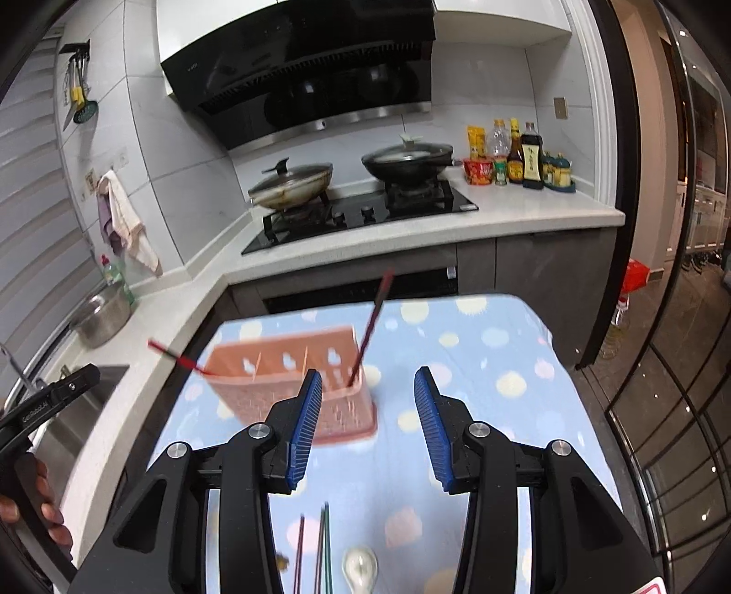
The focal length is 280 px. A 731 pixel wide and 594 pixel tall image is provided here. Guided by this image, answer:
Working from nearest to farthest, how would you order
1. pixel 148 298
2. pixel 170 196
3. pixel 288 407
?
pixel 288 407, pixel 170 196, pixel 148 298

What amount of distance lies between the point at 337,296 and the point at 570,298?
805 millimetres

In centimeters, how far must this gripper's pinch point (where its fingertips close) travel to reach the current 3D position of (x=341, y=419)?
21.3

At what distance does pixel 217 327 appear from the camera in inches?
27.82

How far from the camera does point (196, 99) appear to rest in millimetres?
648

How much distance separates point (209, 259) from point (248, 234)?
233 millimetres

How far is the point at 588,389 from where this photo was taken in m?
0.984

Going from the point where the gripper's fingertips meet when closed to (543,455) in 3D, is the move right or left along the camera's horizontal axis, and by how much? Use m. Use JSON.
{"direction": "right", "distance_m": 0.052}

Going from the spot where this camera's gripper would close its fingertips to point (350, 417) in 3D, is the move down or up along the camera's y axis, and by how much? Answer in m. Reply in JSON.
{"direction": "down", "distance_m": 0.093}

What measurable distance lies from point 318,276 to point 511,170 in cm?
85.7

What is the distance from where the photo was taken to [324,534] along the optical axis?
240 mm

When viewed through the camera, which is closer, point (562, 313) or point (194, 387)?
point (194, 387)

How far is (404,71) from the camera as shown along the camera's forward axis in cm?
75.5

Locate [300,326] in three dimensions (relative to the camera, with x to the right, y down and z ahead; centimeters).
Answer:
(-12.8, 3.7, 53.7)

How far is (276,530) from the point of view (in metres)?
0.246

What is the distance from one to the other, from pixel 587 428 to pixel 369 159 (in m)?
0.940

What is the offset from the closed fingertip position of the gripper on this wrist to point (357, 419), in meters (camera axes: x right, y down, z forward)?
(-0.013, 0.098, 0.192)

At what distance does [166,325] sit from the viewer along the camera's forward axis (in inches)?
22.92

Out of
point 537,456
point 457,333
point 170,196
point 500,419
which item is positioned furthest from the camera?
point 170,196

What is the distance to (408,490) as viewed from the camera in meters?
0.273

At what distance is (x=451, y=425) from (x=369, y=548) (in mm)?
261

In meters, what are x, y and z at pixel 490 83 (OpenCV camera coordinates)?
(0.540, -0.982, 0.863)

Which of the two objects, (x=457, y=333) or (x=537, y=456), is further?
(x=457, y=333)

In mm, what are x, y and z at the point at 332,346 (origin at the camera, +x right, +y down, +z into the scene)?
(-40, 45, 323)

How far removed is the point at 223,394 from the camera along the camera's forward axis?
29.5cm

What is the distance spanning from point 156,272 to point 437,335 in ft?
2.932
